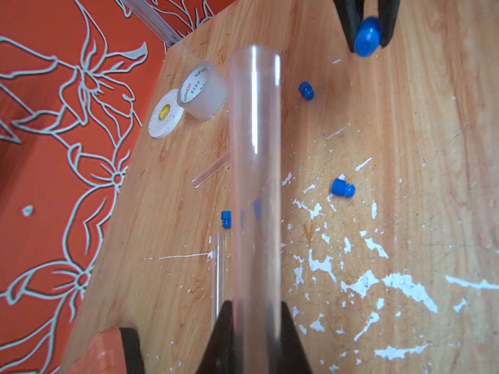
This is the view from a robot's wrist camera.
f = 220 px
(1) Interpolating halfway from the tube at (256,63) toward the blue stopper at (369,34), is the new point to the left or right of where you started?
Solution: Right.
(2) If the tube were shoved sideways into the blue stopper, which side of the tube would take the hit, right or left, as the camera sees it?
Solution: Right.
